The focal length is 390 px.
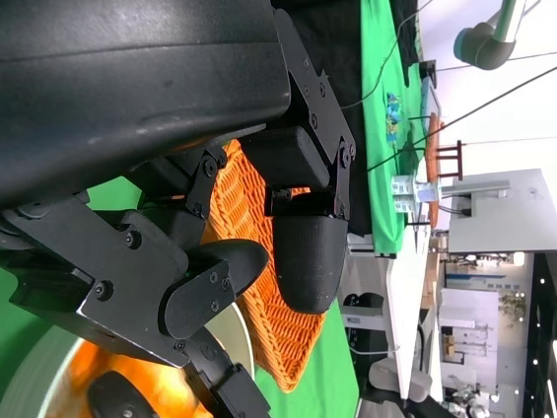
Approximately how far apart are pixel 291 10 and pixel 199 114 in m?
0.870

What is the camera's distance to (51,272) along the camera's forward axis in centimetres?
8.0

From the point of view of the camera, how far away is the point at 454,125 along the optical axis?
2.033 m

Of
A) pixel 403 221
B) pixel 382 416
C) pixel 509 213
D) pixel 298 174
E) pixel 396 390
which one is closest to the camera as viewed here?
pixel 298 174

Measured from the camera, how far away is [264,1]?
92 mm

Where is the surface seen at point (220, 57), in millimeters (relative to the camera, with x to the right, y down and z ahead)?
(-12, -31, 80)

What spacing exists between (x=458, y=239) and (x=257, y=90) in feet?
4.737

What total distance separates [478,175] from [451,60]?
0.663 m

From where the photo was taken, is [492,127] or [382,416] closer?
[492,127]

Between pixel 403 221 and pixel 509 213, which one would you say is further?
pixel 509 213

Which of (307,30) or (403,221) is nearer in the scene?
(307,30)

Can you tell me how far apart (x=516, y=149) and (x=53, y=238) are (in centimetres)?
236.5

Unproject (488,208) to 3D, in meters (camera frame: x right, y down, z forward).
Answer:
(0.813, -0.002, 1.444)

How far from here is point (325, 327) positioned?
758 mm

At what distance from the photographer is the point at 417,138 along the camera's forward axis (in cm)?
141.8

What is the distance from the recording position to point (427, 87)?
165.0cm

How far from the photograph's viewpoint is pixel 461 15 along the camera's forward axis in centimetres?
172.6

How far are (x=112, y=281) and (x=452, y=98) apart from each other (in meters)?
2.224

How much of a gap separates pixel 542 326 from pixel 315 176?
6273 mm

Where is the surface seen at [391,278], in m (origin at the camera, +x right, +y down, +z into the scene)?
(0.343, 0.210, 1.144)

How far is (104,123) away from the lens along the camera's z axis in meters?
0.062

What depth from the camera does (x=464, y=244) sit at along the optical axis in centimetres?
132.8

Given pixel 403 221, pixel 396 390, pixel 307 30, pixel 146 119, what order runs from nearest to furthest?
pixel 146 119, pixel 307 30, pixel 403 221, pixel 396 390
